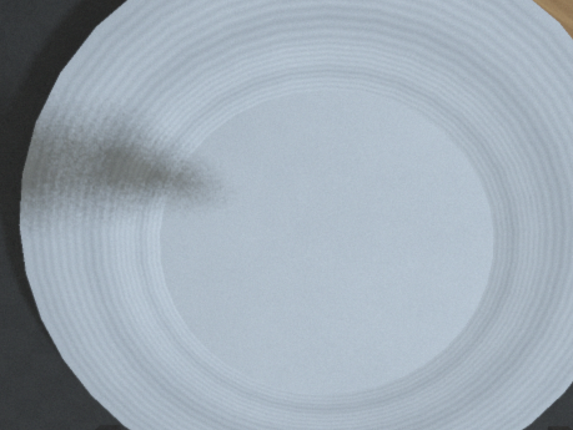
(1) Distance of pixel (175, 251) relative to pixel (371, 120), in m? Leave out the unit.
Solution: 0.105
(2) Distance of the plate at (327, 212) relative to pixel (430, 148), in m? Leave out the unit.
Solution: 0.051
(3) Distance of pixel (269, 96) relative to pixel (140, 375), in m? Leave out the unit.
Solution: 0.147
